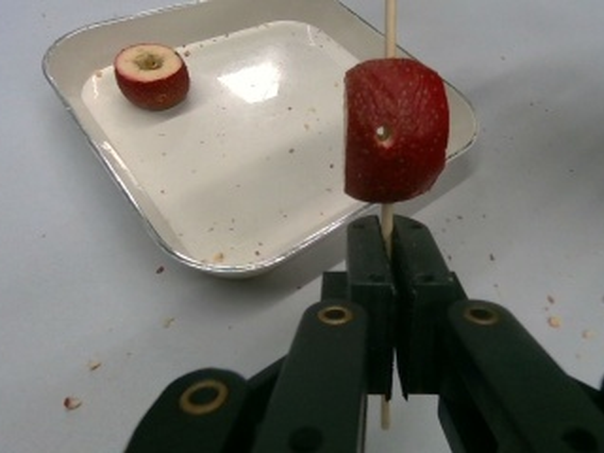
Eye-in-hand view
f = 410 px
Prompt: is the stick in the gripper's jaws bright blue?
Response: No, the stick is a light wood color.

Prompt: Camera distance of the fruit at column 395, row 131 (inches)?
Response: 3.1 inches

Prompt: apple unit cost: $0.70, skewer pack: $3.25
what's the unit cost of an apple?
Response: An apple costs $0.70.

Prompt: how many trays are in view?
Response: There is one tray.

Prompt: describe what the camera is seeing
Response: A dark gripper holds a thin wooden stick with a cut piece of red fruit on it, in front of a shallow off-white tray with another cut red fruit piece in it, on a light surface scattered with crumbs.

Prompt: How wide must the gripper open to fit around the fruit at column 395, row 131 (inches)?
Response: 0.8 inches

